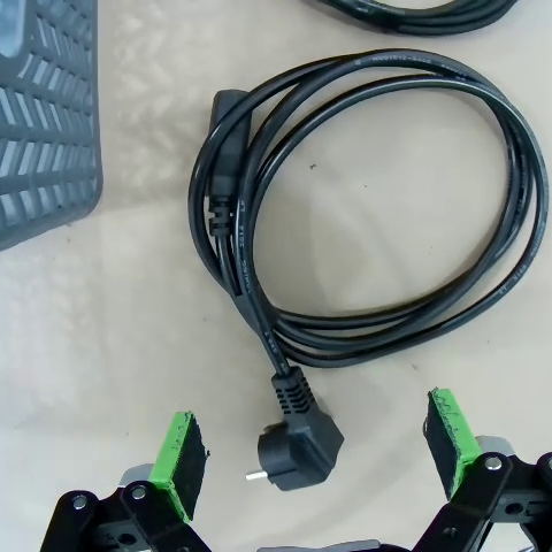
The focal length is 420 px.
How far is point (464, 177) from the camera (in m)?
0.192
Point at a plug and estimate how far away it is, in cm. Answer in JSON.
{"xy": [298, 449], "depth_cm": 18.7}
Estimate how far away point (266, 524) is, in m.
0.237
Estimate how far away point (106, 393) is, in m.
0.207
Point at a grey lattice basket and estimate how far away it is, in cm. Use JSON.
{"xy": [22, 152], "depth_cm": 10.6}
